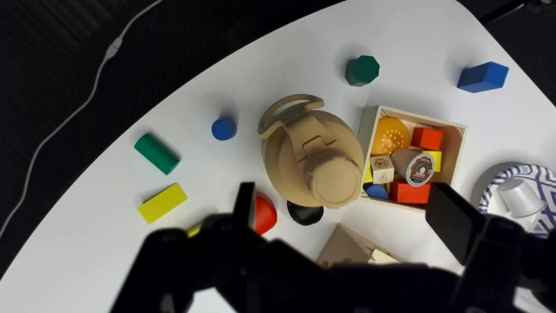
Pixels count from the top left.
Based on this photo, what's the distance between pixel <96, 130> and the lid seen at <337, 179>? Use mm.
~1262 mm.
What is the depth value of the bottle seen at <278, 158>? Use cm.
~26.6 cm.
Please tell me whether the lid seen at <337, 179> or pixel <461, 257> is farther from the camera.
The lid seen at <337, 179>.
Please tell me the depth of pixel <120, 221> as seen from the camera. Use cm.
~48.3 cm.
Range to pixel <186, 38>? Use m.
~1.226 m.
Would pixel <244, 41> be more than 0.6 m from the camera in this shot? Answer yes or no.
Yes.
